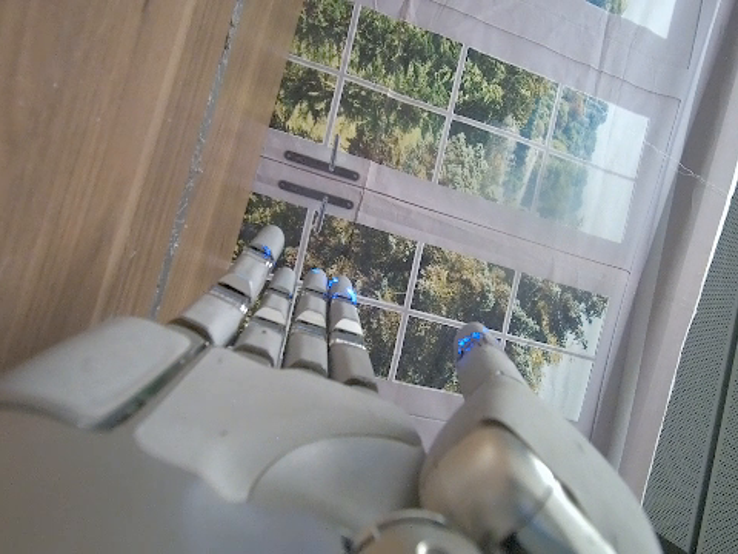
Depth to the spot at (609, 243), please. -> Estimated at 69.0 cm.
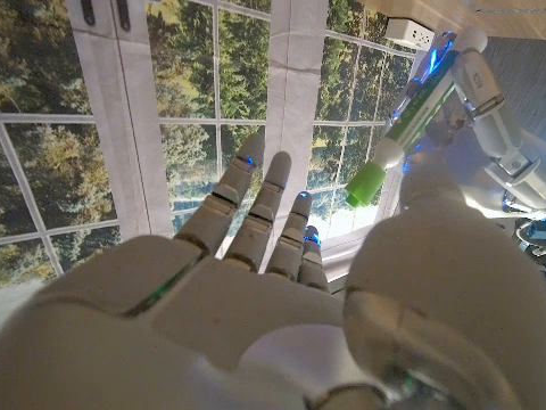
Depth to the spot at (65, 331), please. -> Estimated at 5.4 cm.
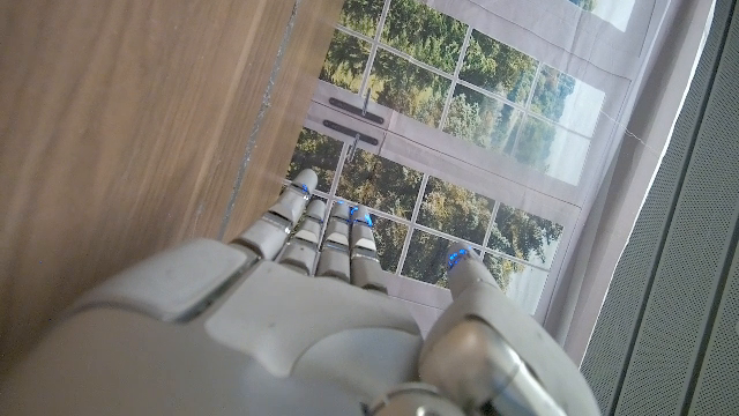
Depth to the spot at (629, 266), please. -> Estimated at 122.9 cm.
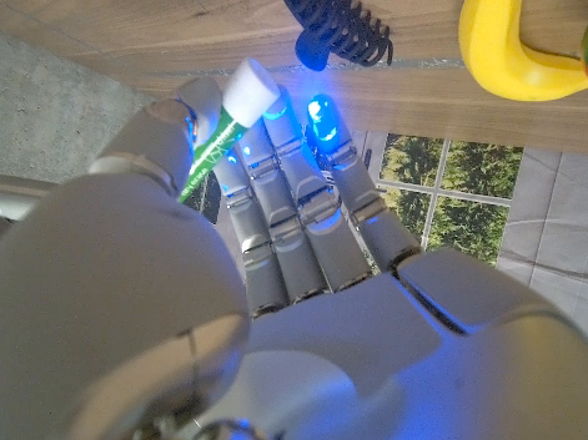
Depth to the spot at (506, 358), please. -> Estimated at 4.9 cm.
